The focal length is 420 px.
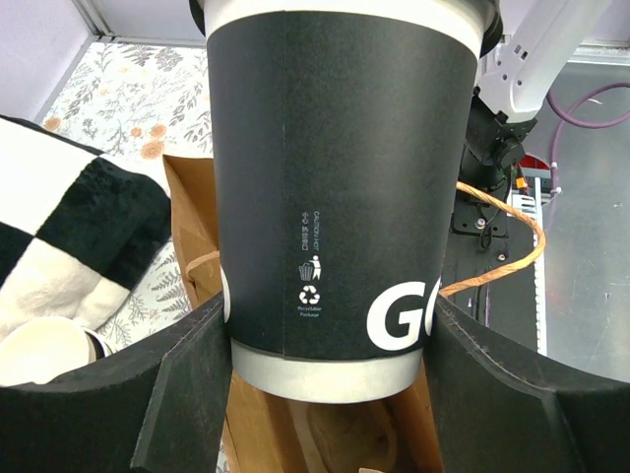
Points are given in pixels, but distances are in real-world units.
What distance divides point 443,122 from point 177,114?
0.72 metres

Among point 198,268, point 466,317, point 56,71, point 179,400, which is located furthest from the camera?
point 56,71

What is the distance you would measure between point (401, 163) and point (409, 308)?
38mm

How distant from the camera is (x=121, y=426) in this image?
0.07 m

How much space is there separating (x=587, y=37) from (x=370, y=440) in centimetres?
73.1

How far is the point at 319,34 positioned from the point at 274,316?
66 mm

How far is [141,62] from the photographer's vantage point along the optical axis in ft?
2.68

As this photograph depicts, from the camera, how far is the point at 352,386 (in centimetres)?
10.8

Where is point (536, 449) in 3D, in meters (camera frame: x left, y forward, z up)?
(-0.033, 0.061, -0.032)

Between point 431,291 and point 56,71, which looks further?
point 56,71

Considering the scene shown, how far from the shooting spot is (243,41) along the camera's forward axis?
96 mm

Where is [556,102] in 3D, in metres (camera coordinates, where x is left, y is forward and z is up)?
(-0.386, 0.652, 0.213)

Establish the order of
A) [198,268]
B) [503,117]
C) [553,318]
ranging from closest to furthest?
[198,268] → [503,117] → [553,318]

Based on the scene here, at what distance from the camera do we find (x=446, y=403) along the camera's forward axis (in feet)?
0.36

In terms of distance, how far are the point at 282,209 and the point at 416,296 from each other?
1.65 inches

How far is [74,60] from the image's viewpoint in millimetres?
848

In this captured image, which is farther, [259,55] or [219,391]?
[219,391]

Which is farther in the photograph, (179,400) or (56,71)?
(56,71)

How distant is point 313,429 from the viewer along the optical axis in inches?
17.94

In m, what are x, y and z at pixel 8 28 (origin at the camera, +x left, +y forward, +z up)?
(0.511, 0.734, 0.348)

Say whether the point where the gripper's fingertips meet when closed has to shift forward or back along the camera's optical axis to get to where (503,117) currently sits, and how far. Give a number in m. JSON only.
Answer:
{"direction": "forward", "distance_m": 0.305}

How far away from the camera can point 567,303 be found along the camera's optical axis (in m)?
0.50

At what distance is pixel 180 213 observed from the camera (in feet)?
0.90

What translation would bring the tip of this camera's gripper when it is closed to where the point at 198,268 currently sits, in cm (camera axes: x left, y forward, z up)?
(7.6, 11.0, 0.1)

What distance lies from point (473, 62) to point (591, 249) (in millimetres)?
540

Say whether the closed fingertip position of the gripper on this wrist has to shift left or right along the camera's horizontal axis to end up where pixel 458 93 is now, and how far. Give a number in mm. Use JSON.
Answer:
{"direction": "right", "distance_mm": 29}

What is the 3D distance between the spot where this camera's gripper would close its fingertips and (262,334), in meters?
0.04
